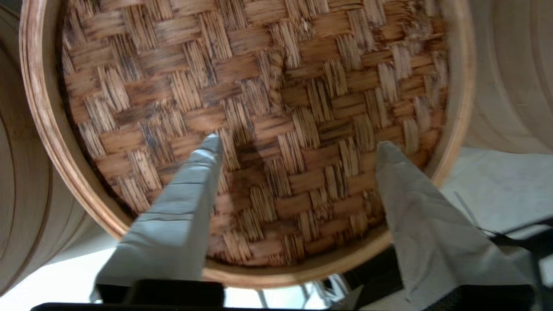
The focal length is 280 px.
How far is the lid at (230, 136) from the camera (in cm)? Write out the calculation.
Real size ≈ 24.0 cm
Opposite edges: (77, 136), (441, 136)
Size in pixels = 441 − 77 = 364 px
Depth = focal length × real size ÷ size in pixels = 280 × 24.0 ÷ 364 = 18.5 cm
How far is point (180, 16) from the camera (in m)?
0.162
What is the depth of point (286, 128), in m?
0.181
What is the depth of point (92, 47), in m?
0.159
